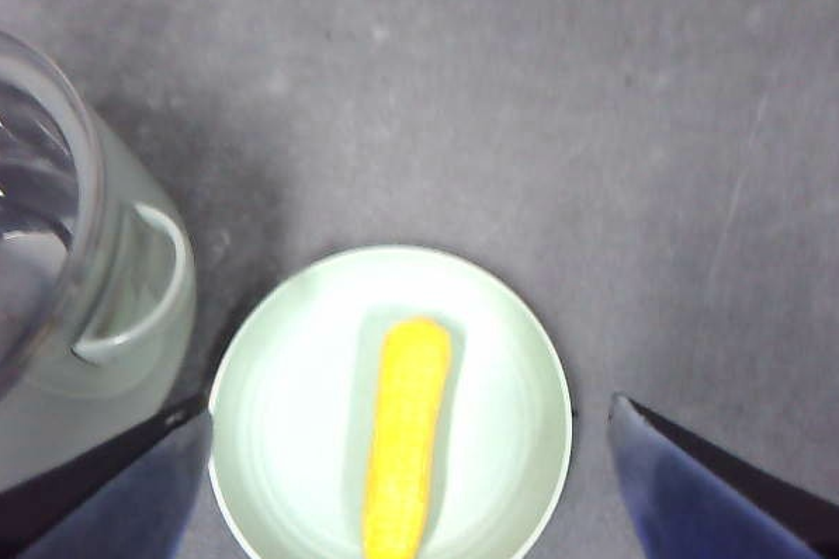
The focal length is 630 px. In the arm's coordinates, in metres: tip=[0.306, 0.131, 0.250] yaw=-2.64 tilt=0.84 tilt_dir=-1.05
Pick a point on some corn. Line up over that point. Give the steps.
Corn: pixel (408, 444)
Where the gripper would land: (413, 523)
Error right in the image ≈ -0.003 m
Error up in the image ≈ 0.038 m
Image right, in the arm's axes = (cos(yaw), sin(yaw)) = (cos(-2.64), sin(-2.64)) = (-0.877, -0.481)
Image up, in the arm's axes = (-sin(yaw), cos(yaw)) = (0.481, -0.877)
Move = error right × image right + error up × image up = -0.003 × (-0.877, -0.481) + 0.038 × (0.481, -0.877) = (0.021, -0.032) m
New position = tip + move = (0.306, 0.131) + (0.021, -0.032) = (0.327, 0.099) m
Length of the move = √(0.021² + (-0.032)²) = 0.038 m
Already lined up (within 0.02 m)? 0.038 ≥ 0.02, so no
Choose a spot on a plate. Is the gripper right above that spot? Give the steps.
Plate: pixel (274, 415)
Where the gripper would land: (413, 523)
Error right in the image ≈ -0.083 m
Error up in the image ≈ 0.063 m
Image right, in the arm's axes = (cos(yaw), sin(yaw)) = (cos(-2.64), sin(-2.64)) = (-0.877, -0.481)
Image up, in the arm's axes = (-sin(yaw), cos(yaw)) = (0.481, -0.877)
Move = error right × image right + error up × image up = -0.083 × (-0.877, -0.481) + 0.063 × (0.481, -0.877) = (0.103, -0.015) m
New position = tip + move = (0.306, 0.131) + (0.103, -0.015) = (0.409, 0.116) m
Length of the move = √(0.103² + (-0.015)²) = 0.104 m
Lined up (within 0.02 m)? 0.104 ≥ 0.02, so no
